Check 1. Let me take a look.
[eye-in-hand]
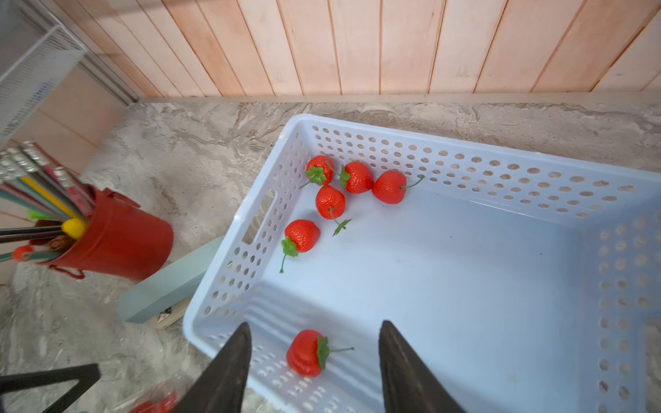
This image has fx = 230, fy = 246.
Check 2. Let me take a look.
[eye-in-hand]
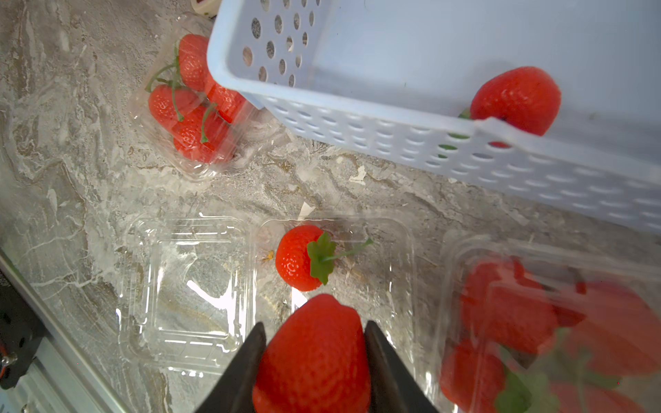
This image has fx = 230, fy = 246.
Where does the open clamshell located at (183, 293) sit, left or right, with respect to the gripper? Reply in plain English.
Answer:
I'm going with left.
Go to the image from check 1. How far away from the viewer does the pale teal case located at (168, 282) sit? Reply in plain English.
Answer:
It's roughly 27.1 centimetres from the lens.
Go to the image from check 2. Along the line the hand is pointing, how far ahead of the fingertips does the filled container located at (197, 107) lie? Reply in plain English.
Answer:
Approximately 12.3 centimetres.
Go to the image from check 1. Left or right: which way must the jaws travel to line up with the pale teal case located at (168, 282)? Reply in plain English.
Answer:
Left.
